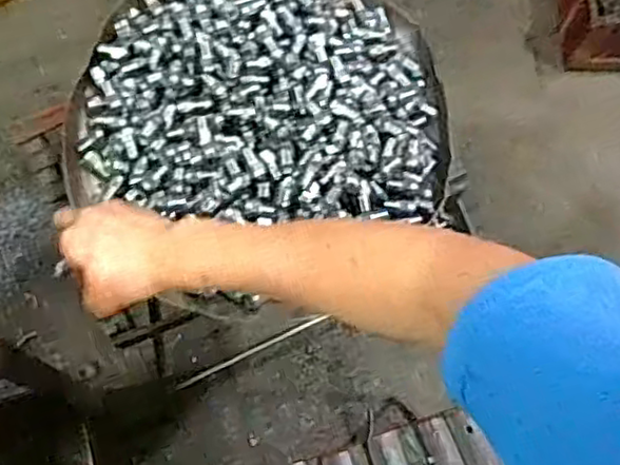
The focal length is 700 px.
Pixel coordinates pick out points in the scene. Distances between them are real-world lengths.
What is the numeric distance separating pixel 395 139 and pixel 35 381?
686mm

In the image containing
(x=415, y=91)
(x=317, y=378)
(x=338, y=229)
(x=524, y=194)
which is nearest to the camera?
(x=338, y=229)

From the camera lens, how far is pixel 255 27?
27.96 inches

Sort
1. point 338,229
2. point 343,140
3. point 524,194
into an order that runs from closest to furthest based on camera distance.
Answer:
point 338,229 < point 343,140 < point 524,194

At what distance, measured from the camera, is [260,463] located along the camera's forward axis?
1.23m

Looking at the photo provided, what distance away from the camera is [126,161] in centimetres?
68.6

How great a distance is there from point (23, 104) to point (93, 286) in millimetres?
1176

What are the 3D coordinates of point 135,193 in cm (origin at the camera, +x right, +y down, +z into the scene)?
(-17.1, -3.8, 67.4)

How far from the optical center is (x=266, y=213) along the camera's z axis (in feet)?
2.08

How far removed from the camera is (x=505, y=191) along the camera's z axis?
1.47m

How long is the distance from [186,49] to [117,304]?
12.33 inches

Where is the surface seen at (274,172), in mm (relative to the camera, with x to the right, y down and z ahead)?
(-34, -56, 654)

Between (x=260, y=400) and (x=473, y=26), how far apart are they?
3.235 feet

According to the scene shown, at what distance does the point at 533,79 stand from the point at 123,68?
45.31 inches

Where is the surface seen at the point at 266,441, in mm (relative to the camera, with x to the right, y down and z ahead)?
(-80, 378, 1245)

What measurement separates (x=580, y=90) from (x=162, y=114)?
114.9cm

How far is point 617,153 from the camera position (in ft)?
4.95

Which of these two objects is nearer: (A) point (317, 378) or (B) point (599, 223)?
(A) point (317, 378)

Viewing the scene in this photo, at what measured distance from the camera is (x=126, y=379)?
4.202ft

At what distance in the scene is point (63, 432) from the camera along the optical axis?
1038mm

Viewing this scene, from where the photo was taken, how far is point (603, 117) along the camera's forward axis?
151.2cm

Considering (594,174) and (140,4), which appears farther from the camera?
(594,174)

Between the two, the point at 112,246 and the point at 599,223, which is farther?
the point at 599,223
